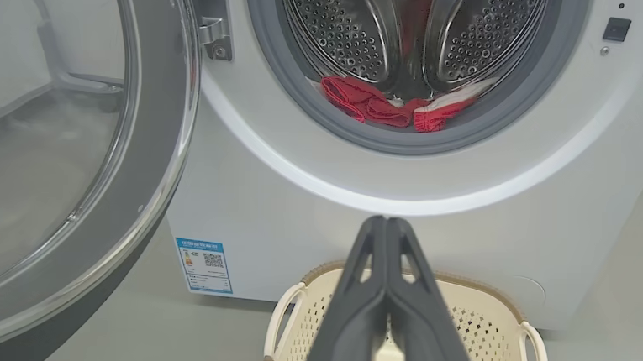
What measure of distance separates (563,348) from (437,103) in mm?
434

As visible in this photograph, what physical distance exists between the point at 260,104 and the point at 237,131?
0.136 ft

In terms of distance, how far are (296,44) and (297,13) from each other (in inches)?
1.25

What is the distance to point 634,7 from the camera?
0.349 meters

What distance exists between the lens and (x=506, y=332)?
48.2 centimetres

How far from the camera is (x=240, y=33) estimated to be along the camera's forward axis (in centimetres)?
44.3

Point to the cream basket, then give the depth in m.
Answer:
[492,321], 0.505 m

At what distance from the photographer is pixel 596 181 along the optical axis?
0.433 meters

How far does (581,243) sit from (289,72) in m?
0.413

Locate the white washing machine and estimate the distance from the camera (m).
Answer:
(279, 215), 0.537 m

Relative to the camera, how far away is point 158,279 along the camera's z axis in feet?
2.315

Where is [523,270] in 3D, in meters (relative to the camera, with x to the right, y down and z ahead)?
(0.271, 0.123, 0.522)

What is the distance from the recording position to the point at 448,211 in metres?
0.491

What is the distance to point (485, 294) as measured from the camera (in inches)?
19.84

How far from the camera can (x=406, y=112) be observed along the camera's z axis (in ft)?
1.618

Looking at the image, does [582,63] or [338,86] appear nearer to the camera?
[582,63]

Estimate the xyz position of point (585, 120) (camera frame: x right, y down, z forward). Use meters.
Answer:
(0.287, -0.066, 0.413)

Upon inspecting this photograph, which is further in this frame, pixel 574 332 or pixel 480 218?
pixel 574 332

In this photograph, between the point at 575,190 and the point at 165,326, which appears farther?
the point at 165,326
